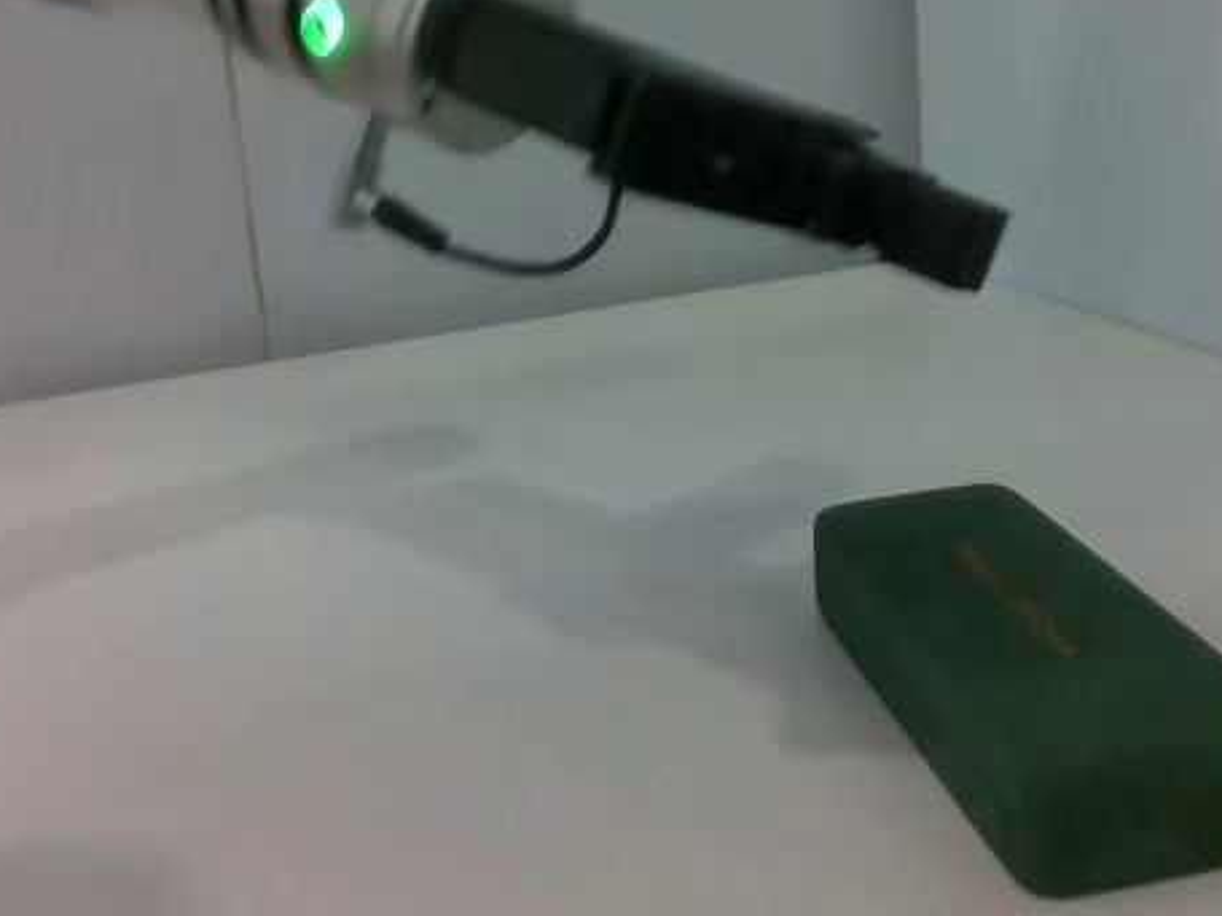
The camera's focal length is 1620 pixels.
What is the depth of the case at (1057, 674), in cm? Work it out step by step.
Physical span ≈ 6.8 cm
Opposite edges: (933, 768), (1154, 602)
Span in pixels = √((1154 - 933)² + (768 - 602)²) = 276 px
Distance from the camera = focal length · physical span / span in pixels = 1620 · 6.8 / 276 = 39.9 cm
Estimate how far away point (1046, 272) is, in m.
0.794
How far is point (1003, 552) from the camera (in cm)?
42.8
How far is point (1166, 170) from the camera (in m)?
0.703
